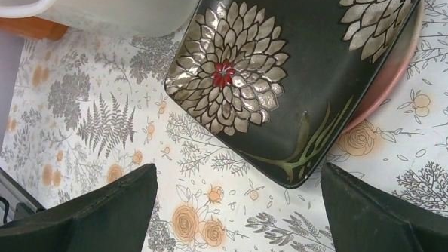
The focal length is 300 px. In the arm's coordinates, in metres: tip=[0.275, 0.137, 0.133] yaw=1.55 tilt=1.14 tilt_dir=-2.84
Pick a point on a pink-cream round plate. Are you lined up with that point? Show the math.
Pink-cream round plate: pixel (391, 72)
Going straight down, the gripper lands at: (305, 174)
Error right in the picture ≈ 0.060 m
Error up in the picture ≈ 0.071 m
Picture right, in the arm's axes = (cos(yaw), sin(yaw)) = (cos(1.55), sin(1.55)) = (0.021, 1.000)
Picture up, in the arm's axes = (-sin(yaw), cos(yaw)) = (-1.000, 0.021)
Move = error right * picture right + error up * picture up = 0.060 * (0.021, 1.000) + 0.071 * (-1.000, 0.021) = (-0.070, 0.061) m
Target = tip + move = (0.275, 0.137) + (-0.070, 0.061) = (0.205, 0.198) m
Length of the move = sqrt((-0.070)^2 + 0.061^2) = 0.093 m
Lined up (within 0.02 m)? 0.093 >= 0.02, so no
